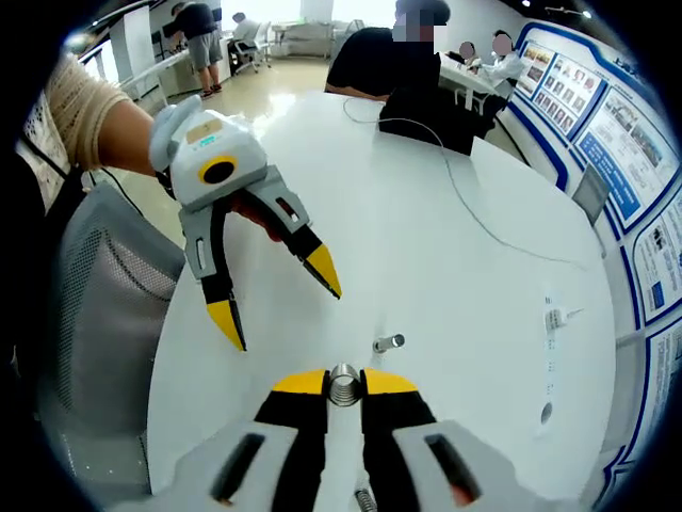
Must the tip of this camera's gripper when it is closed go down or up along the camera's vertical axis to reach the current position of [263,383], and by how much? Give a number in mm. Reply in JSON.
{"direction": "down", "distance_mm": 61}

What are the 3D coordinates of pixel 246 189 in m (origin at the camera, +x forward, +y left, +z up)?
(0.167, 0.082, 0.062)

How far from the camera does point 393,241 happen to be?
289mm

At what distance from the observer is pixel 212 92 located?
6.107 ft

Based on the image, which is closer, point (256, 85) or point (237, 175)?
point (237, 175)

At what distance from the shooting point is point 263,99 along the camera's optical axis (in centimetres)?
176.6

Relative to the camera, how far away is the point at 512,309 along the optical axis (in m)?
0.269

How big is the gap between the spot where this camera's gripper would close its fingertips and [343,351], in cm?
10.2

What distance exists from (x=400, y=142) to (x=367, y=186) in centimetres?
16.6

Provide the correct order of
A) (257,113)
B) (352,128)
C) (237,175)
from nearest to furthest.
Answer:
(237,175)
(352,128)
(257,113)

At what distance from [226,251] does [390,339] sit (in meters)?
0.216

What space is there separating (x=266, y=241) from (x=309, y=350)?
0.459 ft

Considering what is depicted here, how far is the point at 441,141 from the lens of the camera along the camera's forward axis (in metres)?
0.410

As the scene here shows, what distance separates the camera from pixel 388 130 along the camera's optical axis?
1.340 feet

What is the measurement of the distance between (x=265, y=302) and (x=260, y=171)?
0.140 m

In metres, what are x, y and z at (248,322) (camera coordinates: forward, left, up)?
(0.222, 0.104, -0.064)

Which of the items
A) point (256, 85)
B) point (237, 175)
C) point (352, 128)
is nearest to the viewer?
point (237, 175)

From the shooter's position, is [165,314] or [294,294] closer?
[294,294]

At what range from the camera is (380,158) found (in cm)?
36.4

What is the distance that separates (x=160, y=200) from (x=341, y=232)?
1727 millimetres

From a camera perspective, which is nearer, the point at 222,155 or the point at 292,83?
the point at 222,155

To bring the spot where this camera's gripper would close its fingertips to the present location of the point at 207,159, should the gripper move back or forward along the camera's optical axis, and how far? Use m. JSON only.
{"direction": "back", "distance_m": 0.019}

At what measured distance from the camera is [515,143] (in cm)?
215.6

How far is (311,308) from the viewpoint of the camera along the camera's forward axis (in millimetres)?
238

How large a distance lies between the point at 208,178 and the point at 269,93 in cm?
261.8

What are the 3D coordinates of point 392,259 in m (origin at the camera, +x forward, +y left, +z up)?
(0.277, -0.059, 0.005)

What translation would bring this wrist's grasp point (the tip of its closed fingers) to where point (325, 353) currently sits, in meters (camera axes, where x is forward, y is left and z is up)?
(0.094, 0.025, -0.032)
